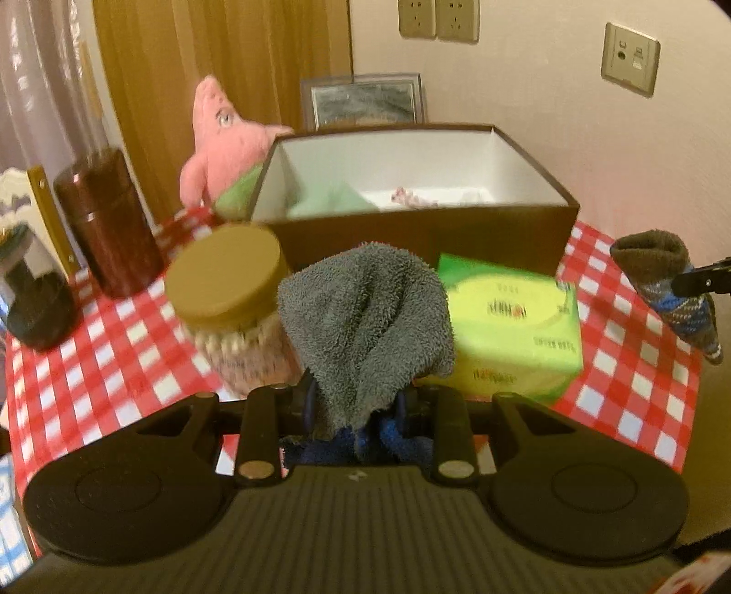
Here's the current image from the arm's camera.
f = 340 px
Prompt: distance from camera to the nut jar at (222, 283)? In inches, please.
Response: 9in

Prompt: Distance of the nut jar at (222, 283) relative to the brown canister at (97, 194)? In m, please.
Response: 0.27m

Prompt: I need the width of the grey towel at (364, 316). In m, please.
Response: 0.06m

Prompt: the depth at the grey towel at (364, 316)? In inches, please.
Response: 5in

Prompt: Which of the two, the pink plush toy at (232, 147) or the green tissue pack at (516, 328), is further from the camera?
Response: the pink plush toy

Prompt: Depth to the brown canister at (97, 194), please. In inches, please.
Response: 12in

